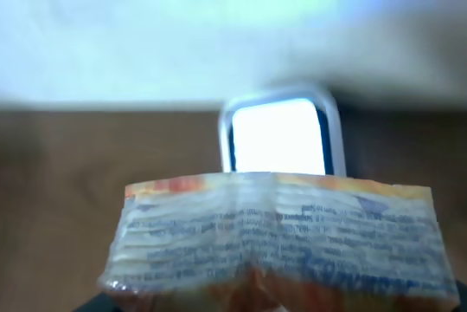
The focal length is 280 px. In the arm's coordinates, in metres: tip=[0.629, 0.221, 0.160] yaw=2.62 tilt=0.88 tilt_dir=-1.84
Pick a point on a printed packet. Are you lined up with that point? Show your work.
Printed packet: at (275, 229)
Spot straight below the gripper: (267, 258)
Offset right in the picture ≈ 0.013 m
Offset up in the picture ≈ 0.004 m
Picture right, in the arm's axes = (cos(yaw), sin(yaw)) = (cos(2.62), sin(2.62)) = (-0.867, 0.498)
Picture up, in the arm's axes = (-sin(yaw), cos(yaw)) = (-0.498, -0.867)
Move = offset right × picture right + offset up × picture up = 0.013 × (-0.867, 0.498) + 0.004 × (-0.498, -0.867) = (-0.013, 0.003) m
New position = tip + move = (0.629, 0.221) + (-0.013, 0.003) = (0.616, 0.224) m
Length of the move = √((-0.013)² + 0.003²) = 0.013 m
Lined up (within 0.02 m)? 0.013 < 0.02, so yes
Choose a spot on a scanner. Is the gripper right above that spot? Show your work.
Scanner: at (281, 133)
Spot straight below the gripper: (267, 258)
Offset right in the picture ≈ -0.011 m, ignoring height (the point only appears right of the landing spot because of the viewpoint)
Offset up in the picture ≈ 0.084 m
Picture right, in the arm's axes = (cos(yaw), sin(yaw)) = (cos(2.62), sin(2.62)) = (-0.867, 0.498)
Picture up, in the arm's axes = (-sin(yaw), cos(yaw)) = (-0.498, -0.867)
Move = offset right × picture right + offset up × picture up = -0.011 × (-0.867, 0.498) + 0.084 × (-0.498, -0.867) = (-0.032, -0.078) m
New position = tip + move = (0.629, 0.221) + (-0.032, -0.078) = (0.597, 0.143) m
Length of the move = √((-0.032)² + (-0.078)²) = 0.084 m
Lined up (within 0.02 m)? 0.084 ≥ 0.02, so no
